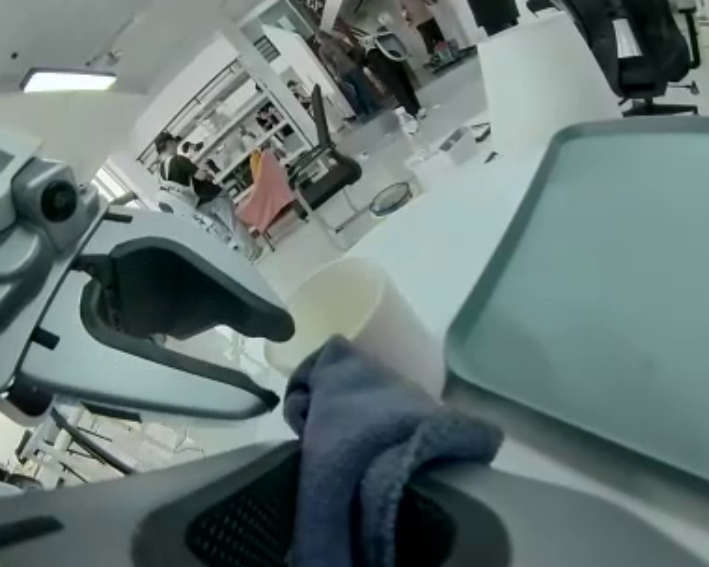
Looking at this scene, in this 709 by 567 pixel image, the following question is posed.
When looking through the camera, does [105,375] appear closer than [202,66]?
Yes

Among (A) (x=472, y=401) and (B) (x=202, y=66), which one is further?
(B) (x=202, y=66)

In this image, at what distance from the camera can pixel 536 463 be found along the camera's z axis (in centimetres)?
11.2

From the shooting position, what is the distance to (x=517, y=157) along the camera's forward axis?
1.038ft

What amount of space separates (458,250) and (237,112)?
3886mm

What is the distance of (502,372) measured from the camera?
15.9 centimetres

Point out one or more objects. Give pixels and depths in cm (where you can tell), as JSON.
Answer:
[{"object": "mug", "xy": [361, 316]}, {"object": "dark blue cloth", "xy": [361, 459], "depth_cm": 7.9}]

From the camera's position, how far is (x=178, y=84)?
3095mm

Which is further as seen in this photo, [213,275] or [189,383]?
[213,275]

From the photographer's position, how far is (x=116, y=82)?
218.2 cm

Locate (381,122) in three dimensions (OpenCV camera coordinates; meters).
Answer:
(0.407, -2.238, 3.660)

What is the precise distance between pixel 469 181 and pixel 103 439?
340.8 cm

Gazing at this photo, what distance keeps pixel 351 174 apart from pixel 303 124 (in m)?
2.321

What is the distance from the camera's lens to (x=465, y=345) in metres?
0.186

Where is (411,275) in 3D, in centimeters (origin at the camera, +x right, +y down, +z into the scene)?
(5.6, -0.8, 27.8)

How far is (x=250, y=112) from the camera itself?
10.297 feet

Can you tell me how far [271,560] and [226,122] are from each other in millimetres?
4070

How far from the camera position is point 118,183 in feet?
11.572
